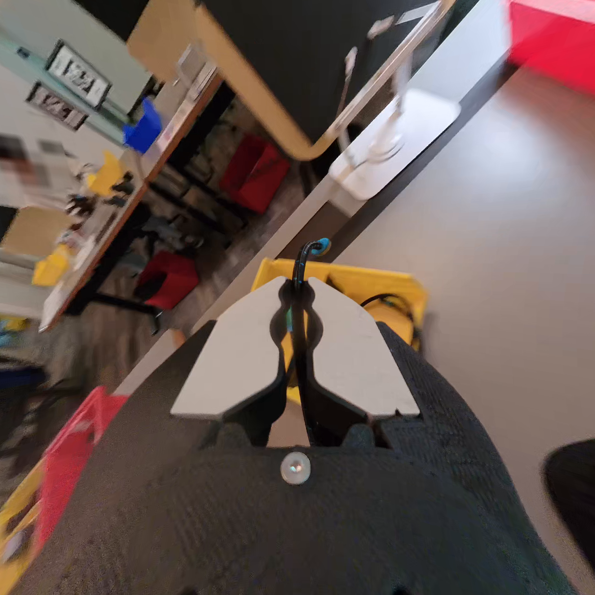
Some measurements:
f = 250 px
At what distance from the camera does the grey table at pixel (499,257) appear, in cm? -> 36.6 cm
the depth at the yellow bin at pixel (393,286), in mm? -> 373 mm
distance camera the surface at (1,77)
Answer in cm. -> 263.8 cm
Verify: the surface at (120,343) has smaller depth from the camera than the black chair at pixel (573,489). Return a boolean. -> false
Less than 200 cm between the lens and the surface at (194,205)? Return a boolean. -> false
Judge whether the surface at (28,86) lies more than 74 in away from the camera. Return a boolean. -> true
